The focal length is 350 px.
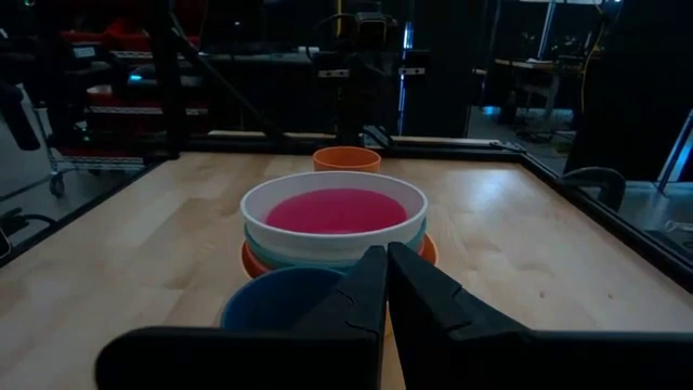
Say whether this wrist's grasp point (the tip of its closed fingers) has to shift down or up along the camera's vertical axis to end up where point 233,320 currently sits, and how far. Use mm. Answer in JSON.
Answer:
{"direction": "down", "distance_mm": 44}

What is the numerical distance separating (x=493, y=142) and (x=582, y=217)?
34.1 centimetres

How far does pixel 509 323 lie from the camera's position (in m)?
0.060

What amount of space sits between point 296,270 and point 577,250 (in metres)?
0.381

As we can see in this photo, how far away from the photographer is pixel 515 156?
2.426ft

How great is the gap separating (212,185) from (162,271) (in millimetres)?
228

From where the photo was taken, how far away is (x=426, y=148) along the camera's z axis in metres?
0.761

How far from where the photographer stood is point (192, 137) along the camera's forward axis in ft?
2.511

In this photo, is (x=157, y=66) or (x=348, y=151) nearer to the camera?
(x=348, y=151)

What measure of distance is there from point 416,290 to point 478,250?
0.374m

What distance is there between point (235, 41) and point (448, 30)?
0.836 m

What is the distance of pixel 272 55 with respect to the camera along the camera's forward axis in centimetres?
114.8

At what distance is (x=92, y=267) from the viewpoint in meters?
0.361

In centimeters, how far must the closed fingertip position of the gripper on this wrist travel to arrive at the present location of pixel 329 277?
10.0

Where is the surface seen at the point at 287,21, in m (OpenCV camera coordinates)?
(-0.214, -0.614, 1.229)

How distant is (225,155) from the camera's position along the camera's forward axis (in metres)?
0.707

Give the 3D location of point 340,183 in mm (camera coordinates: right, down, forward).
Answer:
(-8, -12, 344)

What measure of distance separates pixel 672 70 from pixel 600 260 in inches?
70.96

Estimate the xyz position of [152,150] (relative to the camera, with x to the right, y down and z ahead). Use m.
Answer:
(-0.391, -0.092, 0.698)

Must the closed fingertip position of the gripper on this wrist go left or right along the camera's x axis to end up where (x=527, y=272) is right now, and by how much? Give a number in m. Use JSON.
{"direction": "right", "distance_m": 0.183}

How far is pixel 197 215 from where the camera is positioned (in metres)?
0.473

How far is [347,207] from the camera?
331 millimetres

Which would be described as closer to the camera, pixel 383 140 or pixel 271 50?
pixel 383 140

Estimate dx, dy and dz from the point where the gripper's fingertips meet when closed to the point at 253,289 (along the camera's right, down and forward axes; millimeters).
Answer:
(-62, 32, 83)

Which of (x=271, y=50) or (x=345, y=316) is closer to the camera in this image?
(x=345, y=316)

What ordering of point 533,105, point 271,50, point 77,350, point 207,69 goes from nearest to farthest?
1. point 77,350
2. point 207,69
3. point 271,50
4. point 533,105

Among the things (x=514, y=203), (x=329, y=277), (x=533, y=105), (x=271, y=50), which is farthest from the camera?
(x=533, y=105)
